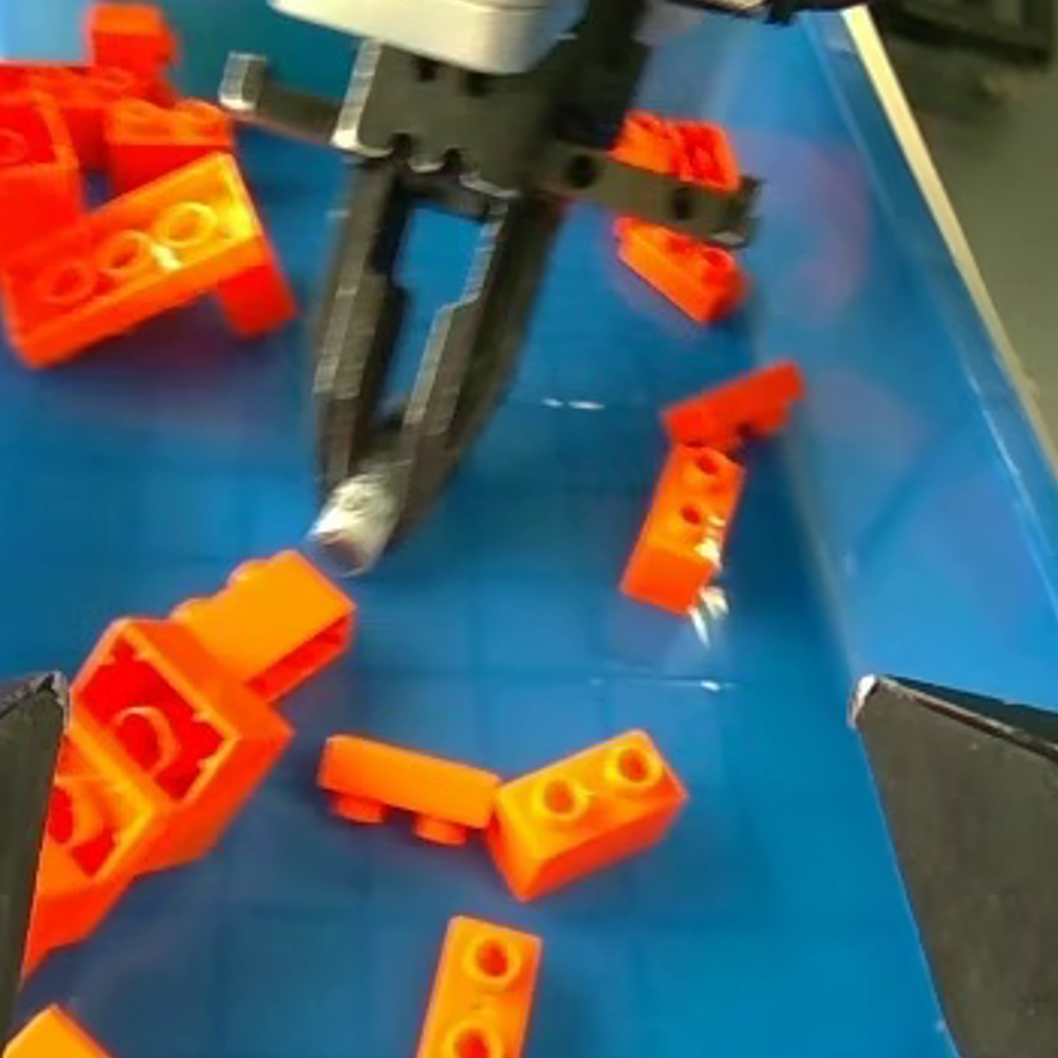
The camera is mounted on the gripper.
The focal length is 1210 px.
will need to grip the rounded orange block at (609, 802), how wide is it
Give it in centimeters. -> 1.9
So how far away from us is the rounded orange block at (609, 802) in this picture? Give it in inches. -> 8.0
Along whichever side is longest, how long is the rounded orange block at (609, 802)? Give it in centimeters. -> 3.4
